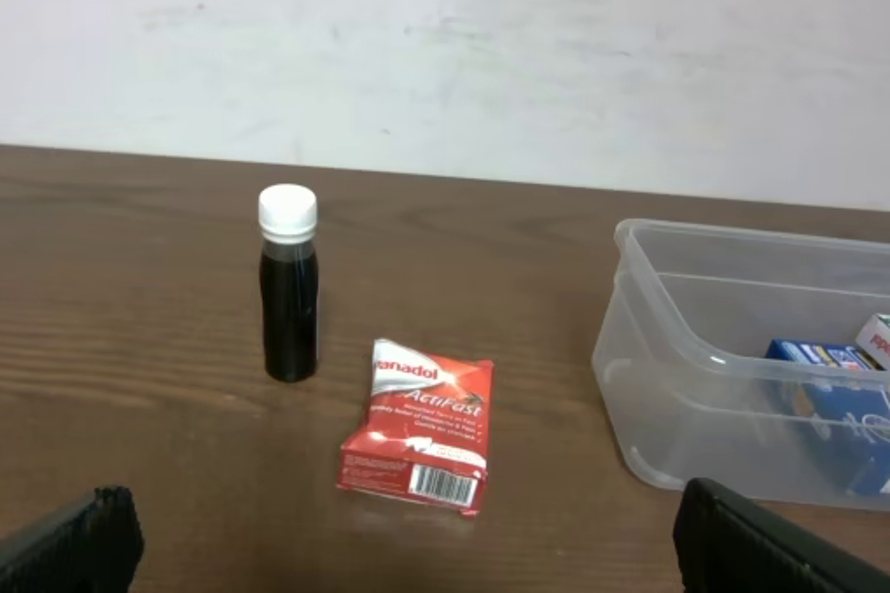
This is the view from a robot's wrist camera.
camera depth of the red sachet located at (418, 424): 276 mm
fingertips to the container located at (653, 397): 229 mm
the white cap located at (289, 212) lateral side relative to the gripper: Left
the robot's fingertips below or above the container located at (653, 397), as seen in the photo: Below
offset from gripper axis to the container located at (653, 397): 130 mm to the right; 92 mm down
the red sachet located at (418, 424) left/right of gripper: Right
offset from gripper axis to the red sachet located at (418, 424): 12 mm to the right; 99 mm down
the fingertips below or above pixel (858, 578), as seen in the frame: Above
